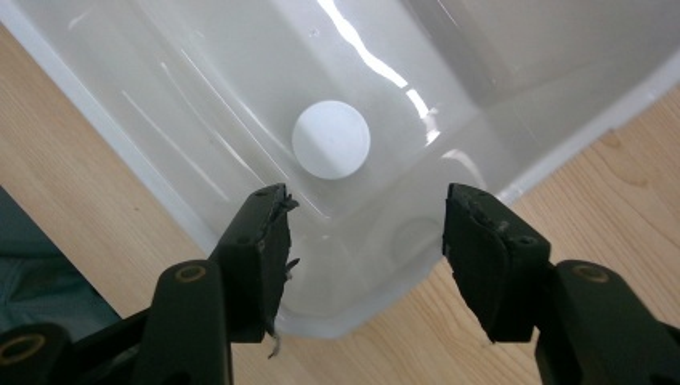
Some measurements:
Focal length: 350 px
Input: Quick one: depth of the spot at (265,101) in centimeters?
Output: Its depth is about 23.2 cm.
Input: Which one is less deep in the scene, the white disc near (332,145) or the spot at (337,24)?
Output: It's the white disc near (332,145).
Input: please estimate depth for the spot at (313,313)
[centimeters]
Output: The camera is 12.7 cm from the spot at (313,313).
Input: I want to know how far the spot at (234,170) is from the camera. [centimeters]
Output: It's roughly 23.6 cm from the lens.
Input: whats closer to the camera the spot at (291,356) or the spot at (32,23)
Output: It looks like the spot at (32,23) is nearer.
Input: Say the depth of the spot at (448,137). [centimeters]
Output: About 23.3 cm.
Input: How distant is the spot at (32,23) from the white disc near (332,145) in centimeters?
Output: That's roughly 12.3 cm.
